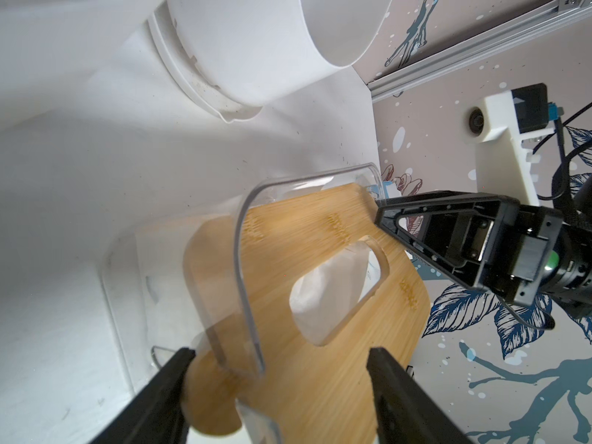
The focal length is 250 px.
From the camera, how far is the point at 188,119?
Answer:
183 millimeters
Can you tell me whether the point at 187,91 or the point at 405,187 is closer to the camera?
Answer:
the point at 187,91
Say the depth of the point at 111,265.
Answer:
133 millimeters
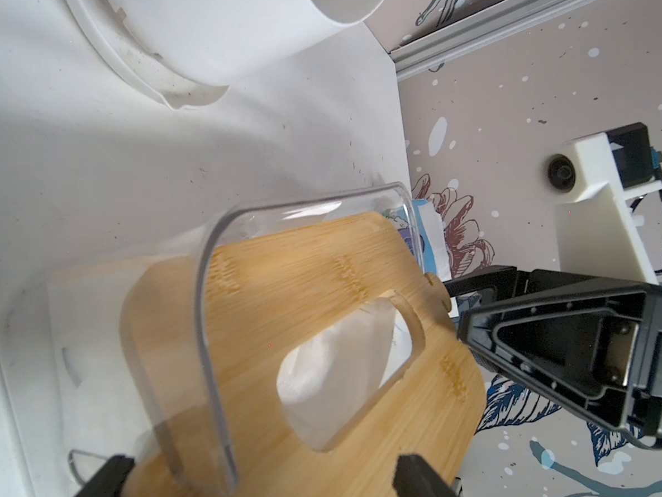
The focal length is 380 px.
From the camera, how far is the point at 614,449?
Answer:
635 millimeters
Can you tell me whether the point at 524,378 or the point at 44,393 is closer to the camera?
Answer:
the point at 44,393
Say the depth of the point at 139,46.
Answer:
163 millimeters
